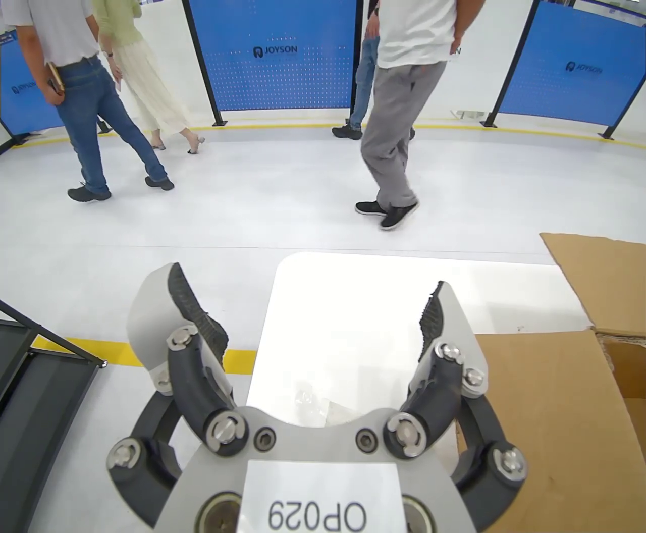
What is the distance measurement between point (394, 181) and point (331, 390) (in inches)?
47.42

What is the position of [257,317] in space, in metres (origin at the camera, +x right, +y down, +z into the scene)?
(-0.251, 0.217, 1.121)

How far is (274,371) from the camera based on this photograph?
1.094 feet

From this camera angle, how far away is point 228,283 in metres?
1.24

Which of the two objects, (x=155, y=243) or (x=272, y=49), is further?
(x=272, y=49)

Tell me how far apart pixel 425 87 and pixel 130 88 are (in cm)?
204.0

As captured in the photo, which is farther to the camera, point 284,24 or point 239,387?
point 284,24

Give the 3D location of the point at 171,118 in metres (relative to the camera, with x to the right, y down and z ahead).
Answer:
(-1.131, -1.233, 1.881)

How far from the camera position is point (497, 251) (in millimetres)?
1345

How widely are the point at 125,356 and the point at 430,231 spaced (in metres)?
1.74

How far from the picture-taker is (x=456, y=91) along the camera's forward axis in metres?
2.23

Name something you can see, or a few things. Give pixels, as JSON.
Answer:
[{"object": "small clear bag", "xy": [316, 403]}]

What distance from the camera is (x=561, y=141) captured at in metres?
2.30

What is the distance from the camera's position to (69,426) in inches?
34.06

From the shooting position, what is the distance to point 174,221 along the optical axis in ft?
5.11

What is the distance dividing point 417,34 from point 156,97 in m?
1.88

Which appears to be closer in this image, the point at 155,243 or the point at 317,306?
the point at 317,306

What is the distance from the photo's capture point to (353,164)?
1.96 meters
